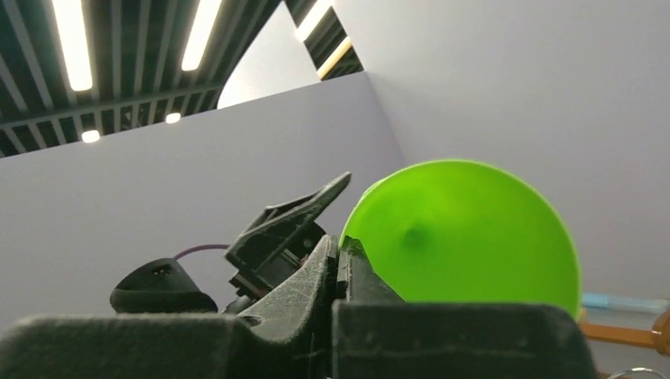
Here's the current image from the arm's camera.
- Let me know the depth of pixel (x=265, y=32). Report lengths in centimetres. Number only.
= 132
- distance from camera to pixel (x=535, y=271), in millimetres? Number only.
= 161
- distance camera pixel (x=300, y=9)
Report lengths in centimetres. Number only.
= 302
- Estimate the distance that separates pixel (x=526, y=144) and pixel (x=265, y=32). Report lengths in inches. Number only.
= 36
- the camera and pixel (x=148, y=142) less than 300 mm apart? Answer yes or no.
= No.
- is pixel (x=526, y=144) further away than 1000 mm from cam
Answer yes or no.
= No.
